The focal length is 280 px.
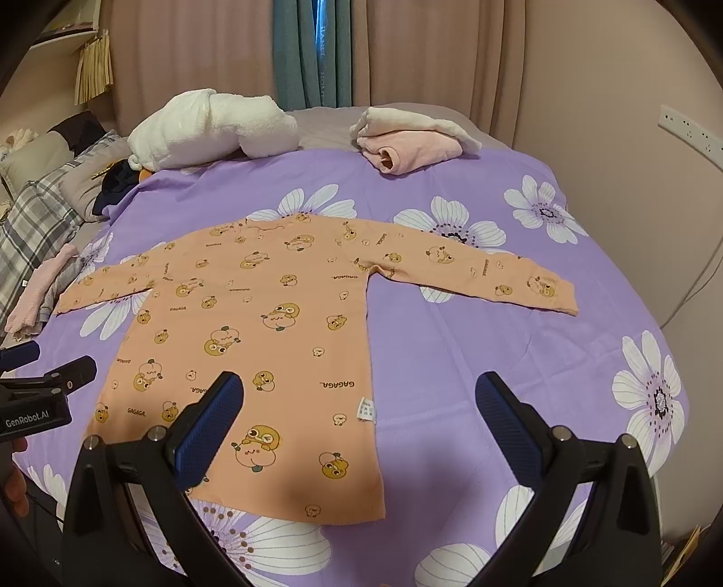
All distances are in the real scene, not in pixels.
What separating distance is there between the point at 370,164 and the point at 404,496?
2.023 ft

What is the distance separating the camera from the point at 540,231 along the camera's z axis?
1.606 ft

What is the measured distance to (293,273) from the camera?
1.301 feet

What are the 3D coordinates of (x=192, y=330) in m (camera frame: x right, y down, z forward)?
(-0.223, 0.045, 0.315)

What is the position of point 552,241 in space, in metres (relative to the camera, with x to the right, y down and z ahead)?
(0.388, -0.110, 0.463)

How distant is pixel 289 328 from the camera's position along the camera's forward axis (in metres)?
0.33

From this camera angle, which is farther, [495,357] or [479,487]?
[495,357]

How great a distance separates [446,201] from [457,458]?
465 mm

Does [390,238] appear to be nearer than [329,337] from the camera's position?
No

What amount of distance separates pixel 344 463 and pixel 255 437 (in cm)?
8.8

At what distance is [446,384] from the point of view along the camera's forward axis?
0.27 m

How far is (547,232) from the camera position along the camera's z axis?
48.8cm

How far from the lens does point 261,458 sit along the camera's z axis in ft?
0.70

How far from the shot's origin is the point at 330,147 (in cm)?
66.8

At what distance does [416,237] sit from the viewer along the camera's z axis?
0.45m

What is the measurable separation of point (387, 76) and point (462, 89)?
38.6 centimetres

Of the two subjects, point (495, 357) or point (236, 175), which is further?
point (236, 175)
